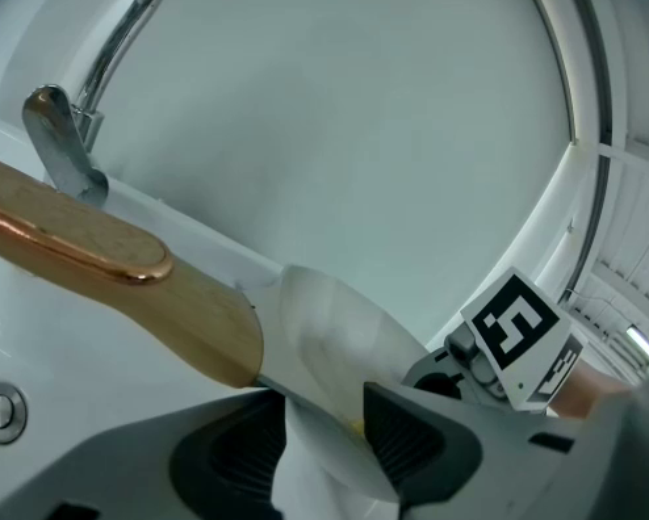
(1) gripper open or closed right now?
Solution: It's partly open, with a gap between the two fingertips.
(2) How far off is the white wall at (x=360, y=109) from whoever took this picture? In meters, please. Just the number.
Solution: 0.358
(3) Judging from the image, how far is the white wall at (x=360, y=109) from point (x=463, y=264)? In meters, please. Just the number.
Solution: 0.685
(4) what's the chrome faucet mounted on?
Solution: The faucet is mounted on the rim of the white sink.
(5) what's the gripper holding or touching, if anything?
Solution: a pale, shiny, curved object
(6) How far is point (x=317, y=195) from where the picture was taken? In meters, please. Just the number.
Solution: 0.406
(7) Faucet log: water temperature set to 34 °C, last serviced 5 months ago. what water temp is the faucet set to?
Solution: The faucet is set to 34 °C.
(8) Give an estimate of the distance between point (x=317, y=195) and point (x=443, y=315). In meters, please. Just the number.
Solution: 0.829
